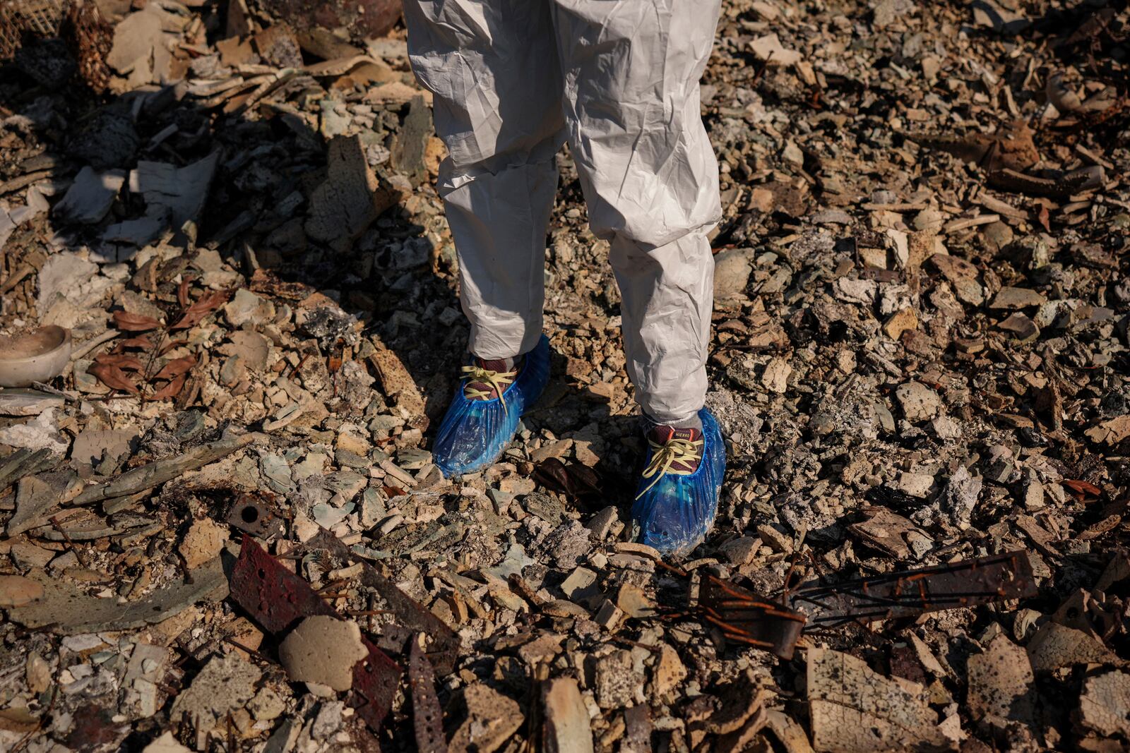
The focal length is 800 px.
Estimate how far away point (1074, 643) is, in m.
2.07
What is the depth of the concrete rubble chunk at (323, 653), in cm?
205.7
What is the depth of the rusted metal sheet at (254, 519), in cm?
243.6
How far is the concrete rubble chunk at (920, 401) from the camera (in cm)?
285.5
